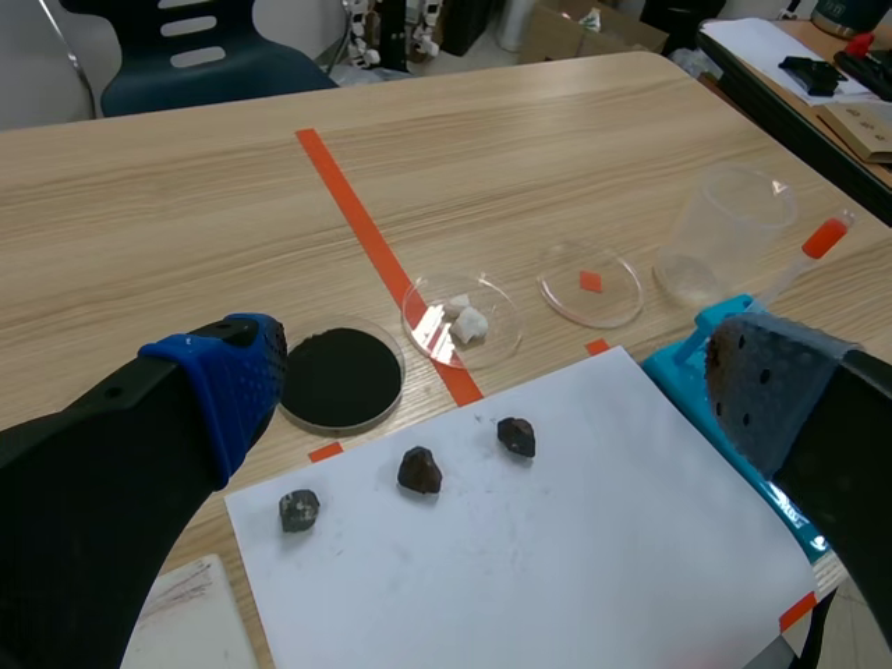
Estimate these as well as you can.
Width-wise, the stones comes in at 2.4 centimeters.
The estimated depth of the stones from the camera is 32.0 centimeters.
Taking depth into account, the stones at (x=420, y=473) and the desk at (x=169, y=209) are 30.0 centimeters apart.
